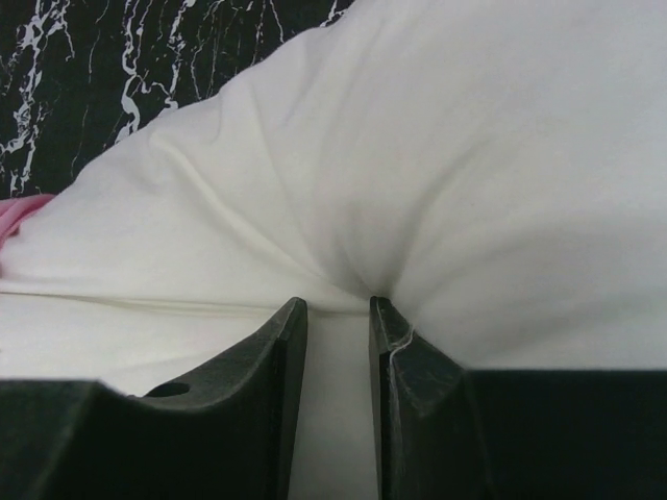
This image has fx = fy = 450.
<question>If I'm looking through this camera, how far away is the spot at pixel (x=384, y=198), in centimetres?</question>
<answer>14.0 centimetres</answer>
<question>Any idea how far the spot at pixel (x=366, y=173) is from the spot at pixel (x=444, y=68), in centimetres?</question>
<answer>4.3 centimetres</answer>
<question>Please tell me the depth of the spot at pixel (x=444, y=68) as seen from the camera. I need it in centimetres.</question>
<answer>14.5 centimetres</answer>
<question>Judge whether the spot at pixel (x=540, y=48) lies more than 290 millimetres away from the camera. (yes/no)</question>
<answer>no</answer>
